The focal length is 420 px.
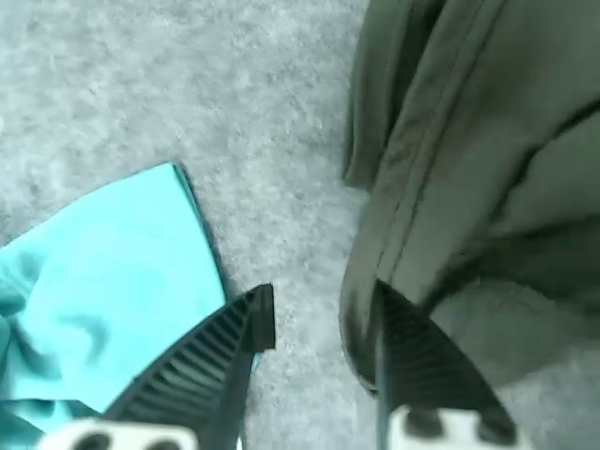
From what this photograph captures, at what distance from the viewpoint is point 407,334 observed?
0.341 ft

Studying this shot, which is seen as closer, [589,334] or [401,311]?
[401,311]

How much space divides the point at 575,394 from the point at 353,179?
0.446 feet

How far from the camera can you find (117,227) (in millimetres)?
193

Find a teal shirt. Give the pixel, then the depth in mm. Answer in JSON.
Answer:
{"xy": [93, 262], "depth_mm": 195}

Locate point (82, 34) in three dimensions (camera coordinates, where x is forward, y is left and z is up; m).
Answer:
(0.186, 0.094, 0.084)

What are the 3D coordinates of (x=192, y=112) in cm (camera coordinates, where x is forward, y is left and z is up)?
(18.5, 4.6, 4.9)

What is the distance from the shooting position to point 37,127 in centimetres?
19.5

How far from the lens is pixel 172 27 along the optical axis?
0.180m

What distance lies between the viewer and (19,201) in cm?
20.2

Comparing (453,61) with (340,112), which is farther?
(340,112)

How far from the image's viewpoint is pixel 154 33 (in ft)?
0.595

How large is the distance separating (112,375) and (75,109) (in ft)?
0.388

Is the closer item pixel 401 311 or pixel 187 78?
pixel 401 311

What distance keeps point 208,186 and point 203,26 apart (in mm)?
67

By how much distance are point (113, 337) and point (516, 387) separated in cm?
17.9

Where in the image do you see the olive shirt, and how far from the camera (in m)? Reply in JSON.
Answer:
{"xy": [468, 177], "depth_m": 0.156}

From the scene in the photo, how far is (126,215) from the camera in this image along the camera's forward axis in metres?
0.192

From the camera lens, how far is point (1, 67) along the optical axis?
193 mm
